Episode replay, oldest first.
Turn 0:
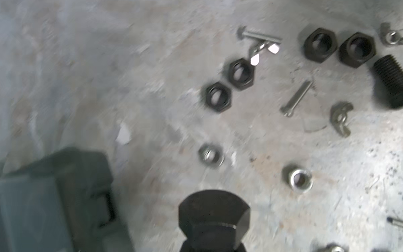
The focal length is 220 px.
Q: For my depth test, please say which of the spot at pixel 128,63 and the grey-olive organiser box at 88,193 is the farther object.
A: The spot at pixel 128,63
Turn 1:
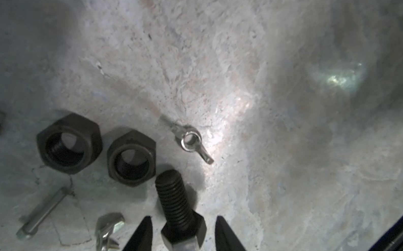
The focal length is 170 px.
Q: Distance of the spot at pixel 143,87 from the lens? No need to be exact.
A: 8 centimeters
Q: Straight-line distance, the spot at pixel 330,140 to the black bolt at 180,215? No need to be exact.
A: 11 centimeters
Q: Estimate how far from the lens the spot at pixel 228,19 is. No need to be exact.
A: 8 centimeters
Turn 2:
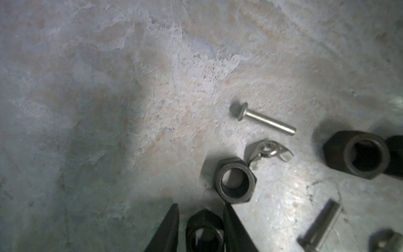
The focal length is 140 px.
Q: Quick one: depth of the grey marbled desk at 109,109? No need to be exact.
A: 10 centimeters
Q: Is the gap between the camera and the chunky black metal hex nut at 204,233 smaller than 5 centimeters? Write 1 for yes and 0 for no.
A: 0
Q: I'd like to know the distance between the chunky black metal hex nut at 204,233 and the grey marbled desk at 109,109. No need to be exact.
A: 10 centimeters
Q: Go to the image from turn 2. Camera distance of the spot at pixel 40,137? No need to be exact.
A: 11 centimeters
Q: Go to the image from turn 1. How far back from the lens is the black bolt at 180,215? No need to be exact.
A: 10 centimeters
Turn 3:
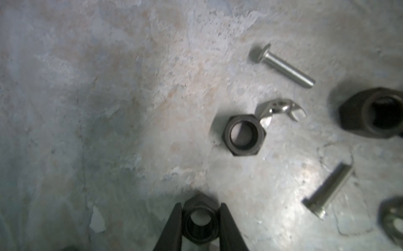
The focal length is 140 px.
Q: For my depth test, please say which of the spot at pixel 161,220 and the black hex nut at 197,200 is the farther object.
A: The spot at pixel 161,220
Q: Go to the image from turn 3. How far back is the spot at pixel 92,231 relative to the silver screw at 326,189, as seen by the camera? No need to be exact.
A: 3 centimeters
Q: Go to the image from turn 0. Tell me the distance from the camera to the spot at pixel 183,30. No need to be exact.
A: 22 centimeters
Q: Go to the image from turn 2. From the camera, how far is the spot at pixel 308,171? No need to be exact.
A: 9 centimeters
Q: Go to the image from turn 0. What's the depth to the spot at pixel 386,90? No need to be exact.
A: 18 centimeters
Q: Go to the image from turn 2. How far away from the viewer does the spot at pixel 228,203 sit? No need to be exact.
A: 9 centimeters
